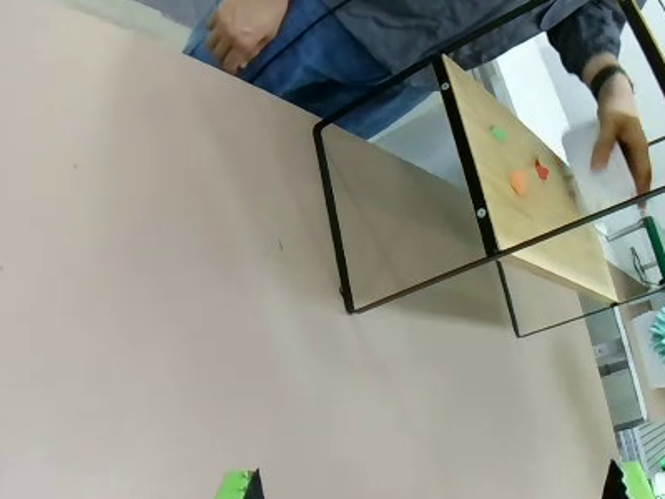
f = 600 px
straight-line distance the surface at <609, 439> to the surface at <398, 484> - 74 centimetres.
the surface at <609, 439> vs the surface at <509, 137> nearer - The surface at <509, 137>.
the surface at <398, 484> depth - 52 centimetres.
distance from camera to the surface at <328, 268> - 56 centimetres.
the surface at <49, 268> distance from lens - 34 centimetres.
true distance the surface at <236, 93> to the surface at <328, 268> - 19 centimetres.
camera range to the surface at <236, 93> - 56 centimetres.
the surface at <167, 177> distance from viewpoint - 45 centimetres.
